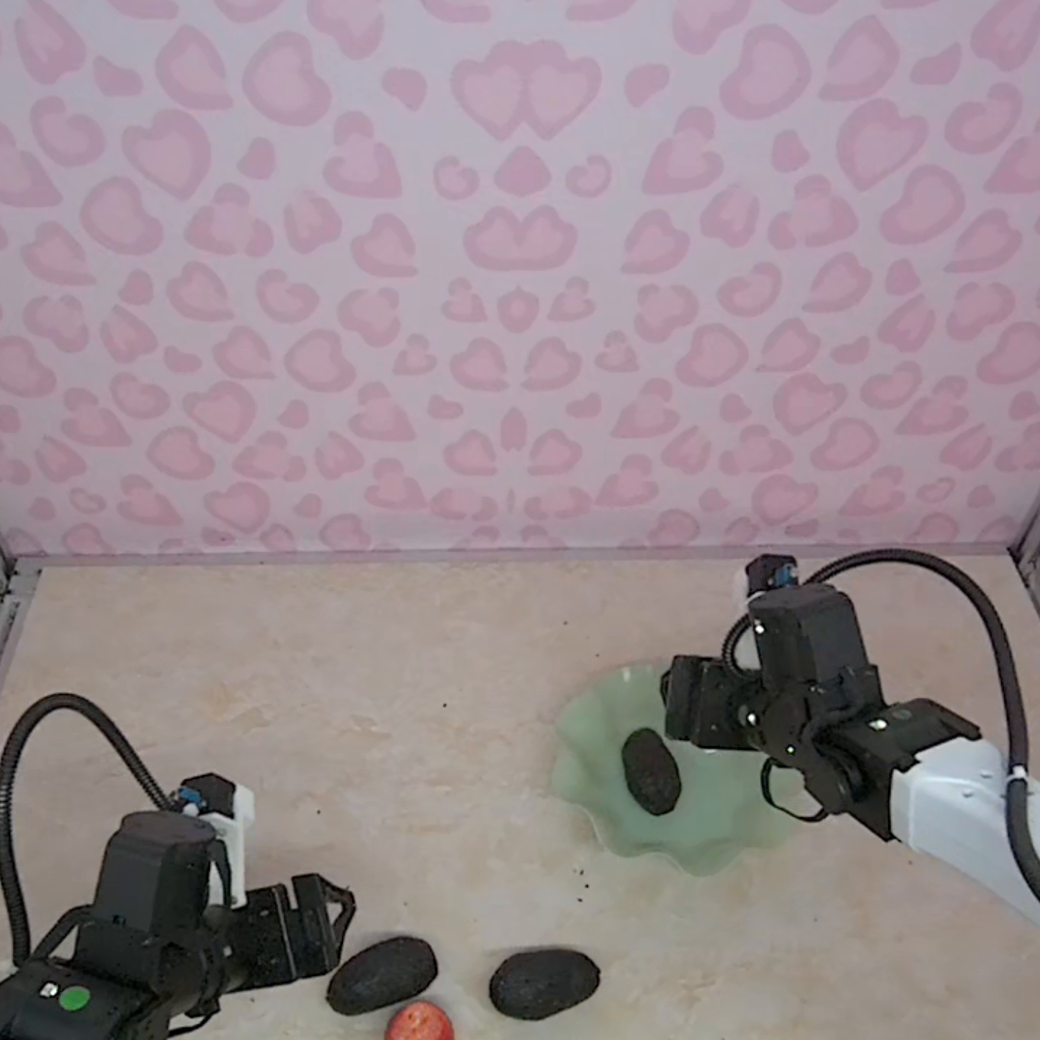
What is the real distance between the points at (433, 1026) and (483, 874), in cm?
17.0
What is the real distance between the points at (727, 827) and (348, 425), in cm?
55.7
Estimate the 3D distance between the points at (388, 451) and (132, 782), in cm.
55.3
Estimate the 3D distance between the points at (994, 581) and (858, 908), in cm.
49.9
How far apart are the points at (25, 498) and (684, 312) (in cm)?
73.3
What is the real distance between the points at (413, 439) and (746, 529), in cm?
40.2
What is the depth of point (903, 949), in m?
0.932
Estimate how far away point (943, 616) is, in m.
1.195
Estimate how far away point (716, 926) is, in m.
0.943
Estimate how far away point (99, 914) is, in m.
0.616
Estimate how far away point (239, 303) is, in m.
1.030
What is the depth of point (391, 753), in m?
1.068
